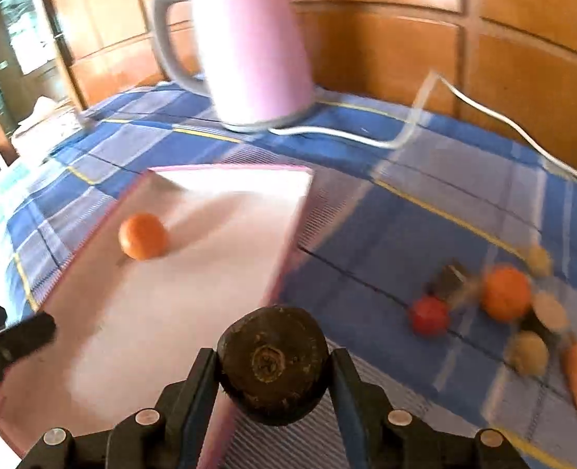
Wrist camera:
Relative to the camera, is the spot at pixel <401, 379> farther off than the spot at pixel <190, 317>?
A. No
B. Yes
A
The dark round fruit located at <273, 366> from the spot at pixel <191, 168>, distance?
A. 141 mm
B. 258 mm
B
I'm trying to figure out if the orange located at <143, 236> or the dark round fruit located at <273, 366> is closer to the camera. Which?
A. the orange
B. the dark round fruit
B
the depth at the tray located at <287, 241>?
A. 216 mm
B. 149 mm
A
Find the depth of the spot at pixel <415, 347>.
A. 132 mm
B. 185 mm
B
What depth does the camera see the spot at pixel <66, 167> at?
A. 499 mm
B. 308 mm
A
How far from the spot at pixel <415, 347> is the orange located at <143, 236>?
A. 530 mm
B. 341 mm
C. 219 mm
C
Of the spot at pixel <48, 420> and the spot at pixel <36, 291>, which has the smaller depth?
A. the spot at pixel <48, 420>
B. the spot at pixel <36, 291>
A
